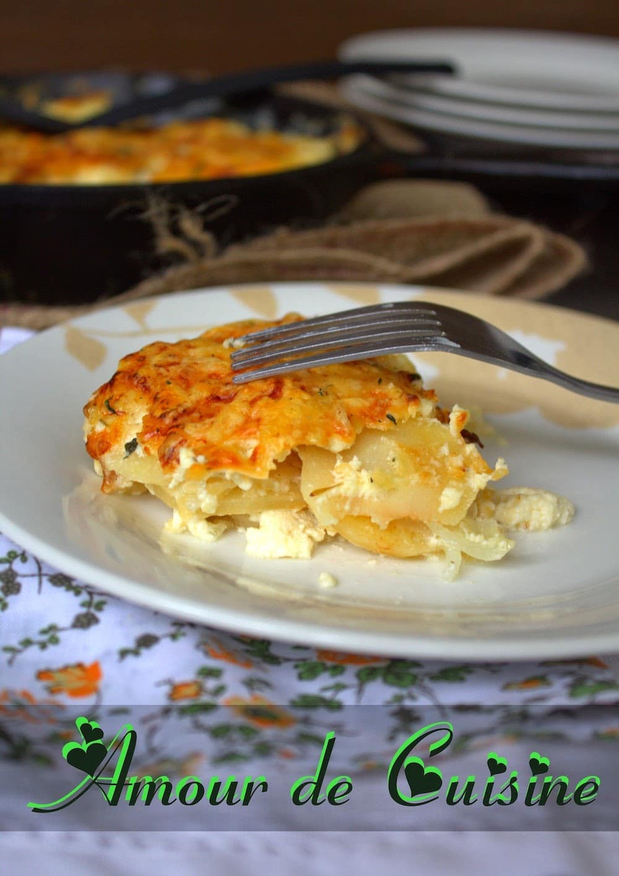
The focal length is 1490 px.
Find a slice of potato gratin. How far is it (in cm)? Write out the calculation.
Pixel: (304, 455)
Opposite edges: (84, 409), (571, 514)
Size in the image = √((571 − 84)² + (514 − 409)²) = 498 px
Real size ≈ 13.0 cm
Distance = focal length × real size ÷ size in the image = 1490 × 13.0 ÷ 498 = 38.9 cm
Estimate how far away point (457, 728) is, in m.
0.345
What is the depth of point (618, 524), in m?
0.411
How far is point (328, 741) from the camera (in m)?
0.341
